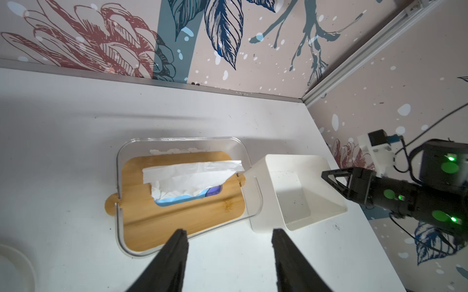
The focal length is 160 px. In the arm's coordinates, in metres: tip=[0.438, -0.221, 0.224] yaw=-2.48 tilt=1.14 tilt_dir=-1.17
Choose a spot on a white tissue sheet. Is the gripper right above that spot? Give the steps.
White tissue sheet: pixel (178, 179)
Going straight down, the gripper lands at: (162, 251)
Error right in the picture ≈ -0.017 m, after correcting for the viewing angle (in raw pixels, the point is right of the landing spot)
Error up in the picture ≈ 0.064 m
Picture right, in the arm's axes = (cos(yaw), sin(yaw)) = (cos(-2.48), sin(-2.48)) = (-0.789, -0.614)
Picture up, in the arm's axes = (-sin(yaw), cos(yaw)) = (0.614, -0.789)
Move = error right × picture right + error up × picture up = -0.017 × (-0.789, -0.614) + 0.064 × (0.614, -0.789) = (0.053, -0.040) m
New position = tip + move = (0.438, -0.221) + (0.053, -0.040) = (0.491, -0.261) m
Length of the move = √(0.053² + (-0.040)²) = 0.066 m
Lined up (within 0.02 m)? 0.066 ≥ 0.02, so no
